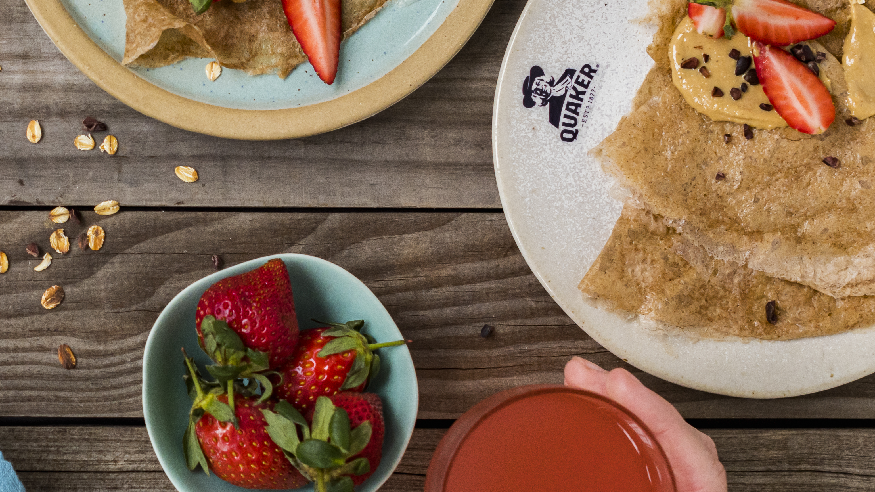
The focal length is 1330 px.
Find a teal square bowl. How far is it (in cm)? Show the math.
Pixel: (312, 308)
Edge pixels: (177, 491), (377, 300)
Size in pixels = √((377 - 177)² + (491 - 300)²) = 277 px
Actual size ≈ 10.8 cm
Depth = focal length × actual size / size in pixels = 1330 × 10.8 / 277 = 51.9 cm
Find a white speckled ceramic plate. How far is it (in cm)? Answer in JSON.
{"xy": [620, 62], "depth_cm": 54.3}
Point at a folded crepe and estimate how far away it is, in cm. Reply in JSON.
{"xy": [780, 180], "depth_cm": 54.7}
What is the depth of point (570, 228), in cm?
53.9
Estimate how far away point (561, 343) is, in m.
0.565
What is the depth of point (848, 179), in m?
0.546
